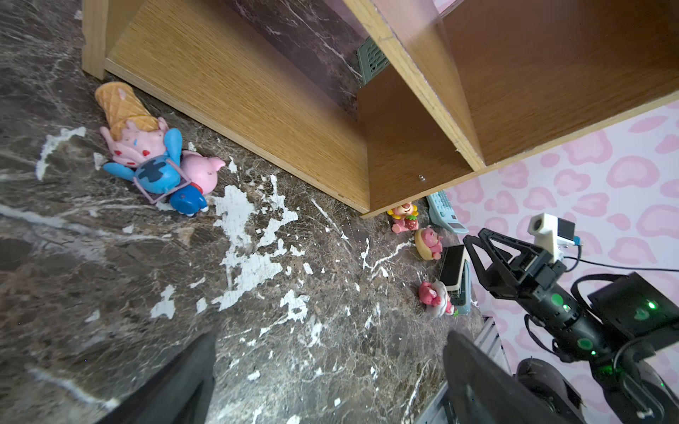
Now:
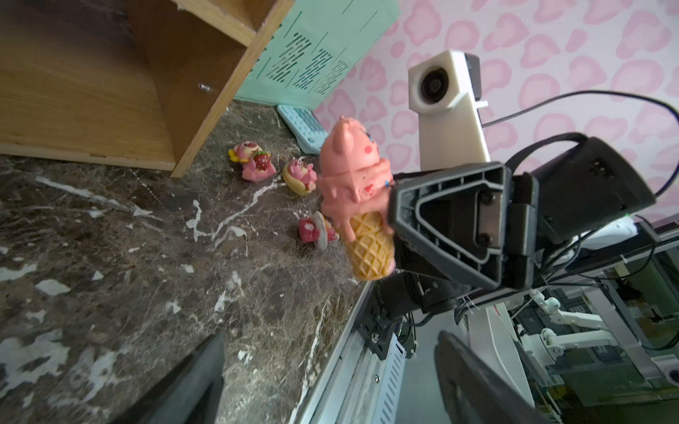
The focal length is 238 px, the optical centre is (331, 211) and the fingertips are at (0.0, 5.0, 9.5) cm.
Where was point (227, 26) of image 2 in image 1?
[464, 151]
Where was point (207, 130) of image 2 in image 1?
[405, 201]
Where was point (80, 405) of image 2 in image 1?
[306, 348]
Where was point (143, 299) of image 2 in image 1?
[336, 297]
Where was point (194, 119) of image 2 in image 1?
[399, 192]
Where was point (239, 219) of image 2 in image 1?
[386, 263]
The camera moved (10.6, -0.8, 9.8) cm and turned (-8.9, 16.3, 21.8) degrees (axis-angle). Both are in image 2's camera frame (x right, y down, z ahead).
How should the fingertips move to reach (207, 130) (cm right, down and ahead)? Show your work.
Match in image 1: (405, 201)
Lens distortion: small
Corrected for the turn = (405, 201) rotated by (8.9, -16.3, -21.8) degrees = (322, 151)
Parallax in x = 322 − 207 = 115 px
Pixels from centre = 322 − 331 = -9 px
Depth = (focal length × move right − pixels from centre × move ahead) / parallax = (238 × 10.6 − (-9) × 9.8) / 115 = (2522.8 − (-88.2)) / 115 = 2611 / 115 = 22.7 cm
Right of the camera ≈ -11.8 cm
Down from the camera ≈ -7.2 cm
From the fingertips = (right, down, depth) − fingertips = (-11.8, -7.2, 22.7) − (0.0, 5.0, 9.5) = (-11.8, -12.2, 13.2) cm
Between the fingers? no
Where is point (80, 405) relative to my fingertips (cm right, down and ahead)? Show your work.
Match in image 1: (306, 348)
Lens distortion: small
Corrected for the turn = (306, 348) rotated by (8.9, -16.3, -21.8) degrees = (286, 319)
Parallax in x = 286 − 80 = 206 px
Pixels from centre = 286 − 331 = -45 px
Depth = (focal length × move right − pixels from centre × move ahead) / parallax = (238 × 10.6 − (-45) × 9.8) / 206 = (2522.8 − (-441)) / 206 = 2963.8 / 206 = 14.4 cm
Right of the camera ≈ -15.3 cm
Down from the camera ≈ 11.1 cm
From the fingertips = (right, down, depth) − fingertips = (-15.3, 11.1, 14.4) − (0.0, 5.0, 9.5) = (-15.3, 6.1, 4.9) cm
Between the fingers? no
